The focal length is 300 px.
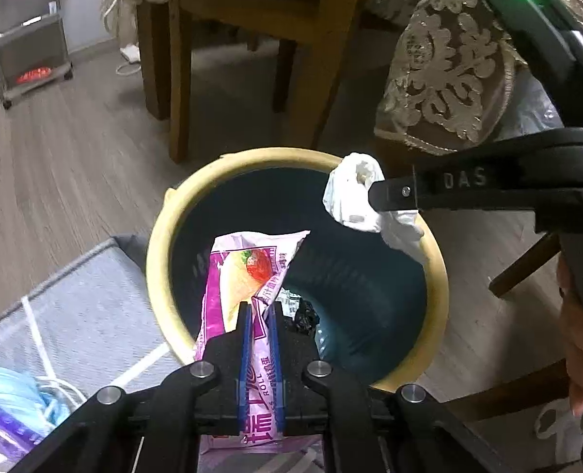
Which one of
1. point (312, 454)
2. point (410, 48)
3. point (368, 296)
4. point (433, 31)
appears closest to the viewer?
point (312, 454)

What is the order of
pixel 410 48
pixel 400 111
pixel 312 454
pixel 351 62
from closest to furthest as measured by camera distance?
1. pixel 312 454
2. pixel 410 48
3. pixel 400 111
4. pixel 351 62

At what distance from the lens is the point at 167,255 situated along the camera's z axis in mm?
211

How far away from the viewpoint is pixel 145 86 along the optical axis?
68.9 centimetres

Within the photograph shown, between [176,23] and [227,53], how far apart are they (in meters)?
0.823

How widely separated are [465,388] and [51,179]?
102.2cm

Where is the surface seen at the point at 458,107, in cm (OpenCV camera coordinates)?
(16.0, -12.0, 23.0)

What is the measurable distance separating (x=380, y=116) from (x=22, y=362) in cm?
42.6

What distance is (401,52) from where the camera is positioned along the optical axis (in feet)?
0.768

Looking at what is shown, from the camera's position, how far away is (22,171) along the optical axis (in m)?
0.542

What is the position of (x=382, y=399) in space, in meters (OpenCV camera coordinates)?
(0.028, 0.048, 0.076)

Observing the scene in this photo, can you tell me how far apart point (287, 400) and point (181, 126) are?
617 mm

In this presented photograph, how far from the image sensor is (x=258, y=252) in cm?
14.6

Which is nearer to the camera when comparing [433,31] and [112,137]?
[433,31]

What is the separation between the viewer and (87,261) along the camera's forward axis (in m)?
0.222

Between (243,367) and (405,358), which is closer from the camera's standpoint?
(243,367)

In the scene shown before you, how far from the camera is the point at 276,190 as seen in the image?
1.085 feet

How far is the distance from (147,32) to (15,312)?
0.671 m

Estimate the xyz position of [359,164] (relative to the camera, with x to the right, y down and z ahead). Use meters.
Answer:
(0.042, -0.044, 0.176)

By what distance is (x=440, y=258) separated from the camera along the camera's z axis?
257 mm

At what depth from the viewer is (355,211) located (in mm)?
162

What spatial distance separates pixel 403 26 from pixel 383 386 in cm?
36.7

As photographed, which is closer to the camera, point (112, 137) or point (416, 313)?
point (416, 313)
